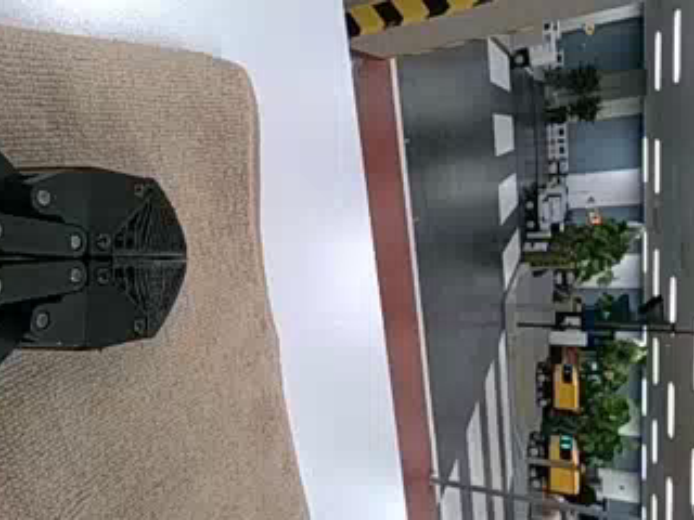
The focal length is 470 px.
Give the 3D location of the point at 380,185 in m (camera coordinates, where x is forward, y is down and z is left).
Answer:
(2.766, -0.441, -0.197)

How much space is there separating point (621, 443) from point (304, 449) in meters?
10.428

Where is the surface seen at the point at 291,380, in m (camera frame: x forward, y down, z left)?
(0.334, 0.086, 0.039)

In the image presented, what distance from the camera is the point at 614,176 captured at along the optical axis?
460.96 inches

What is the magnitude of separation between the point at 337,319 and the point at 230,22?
0.756 ft

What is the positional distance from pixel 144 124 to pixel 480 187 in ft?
17.448

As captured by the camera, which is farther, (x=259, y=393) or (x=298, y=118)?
(x=298, y=118)

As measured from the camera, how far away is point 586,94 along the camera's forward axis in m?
11.680

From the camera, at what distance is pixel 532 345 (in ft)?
27.179

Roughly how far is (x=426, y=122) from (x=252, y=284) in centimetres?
348.3

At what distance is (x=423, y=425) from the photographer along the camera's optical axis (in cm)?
337.8

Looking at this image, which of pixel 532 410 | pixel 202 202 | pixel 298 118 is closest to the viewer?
pixel 202 202

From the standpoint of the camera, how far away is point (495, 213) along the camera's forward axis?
6.007 meters

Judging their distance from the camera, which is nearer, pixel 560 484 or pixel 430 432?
pixel 430 432

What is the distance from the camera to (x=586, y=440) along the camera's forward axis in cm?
876.9

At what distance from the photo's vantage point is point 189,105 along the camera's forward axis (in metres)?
0.242

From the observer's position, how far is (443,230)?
12.716ft

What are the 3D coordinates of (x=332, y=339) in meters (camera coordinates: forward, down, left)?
(0.383, 0.064, 0.012)

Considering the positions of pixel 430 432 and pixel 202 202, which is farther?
pixel 430 432

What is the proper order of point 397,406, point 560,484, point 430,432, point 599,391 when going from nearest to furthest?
point 397,406 < point 430,432 < point 560,484 < point 599,391

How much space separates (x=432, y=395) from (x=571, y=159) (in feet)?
34.819

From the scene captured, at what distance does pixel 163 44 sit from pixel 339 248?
0.206 meters

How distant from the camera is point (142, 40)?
0.223 metres
